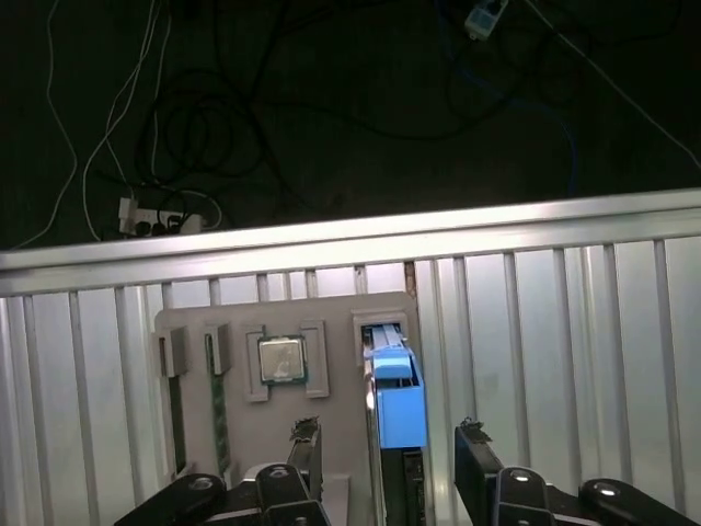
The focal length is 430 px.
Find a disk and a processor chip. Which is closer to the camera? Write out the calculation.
Disk: pixel (397, 398), depth ~ 19.0 cm
Processor chip: pixel (282, 357), depth ~ 33.0 cm
Depths: 19.0 < 33.0
Closer: disk
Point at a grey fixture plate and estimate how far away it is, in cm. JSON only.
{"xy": [341, 318], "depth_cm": 34.1}
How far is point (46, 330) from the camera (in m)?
0.356
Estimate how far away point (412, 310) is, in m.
0.341
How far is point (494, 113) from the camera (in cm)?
115.0
